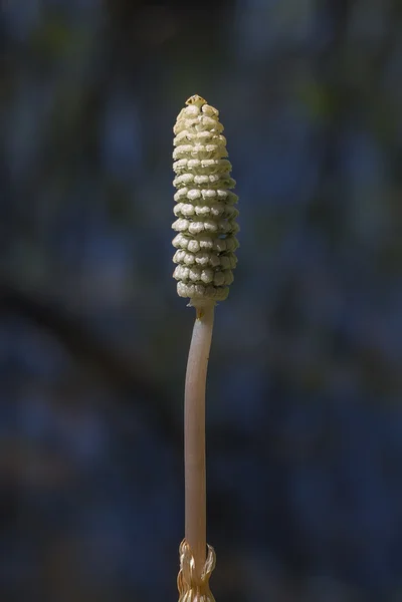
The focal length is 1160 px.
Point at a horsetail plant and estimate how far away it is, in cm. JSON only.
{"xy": [204, 291], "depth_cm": 15.2}
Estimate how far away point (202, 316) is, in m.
0.157
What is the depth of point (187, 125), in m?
0.150
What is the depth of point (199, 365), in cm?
15.7
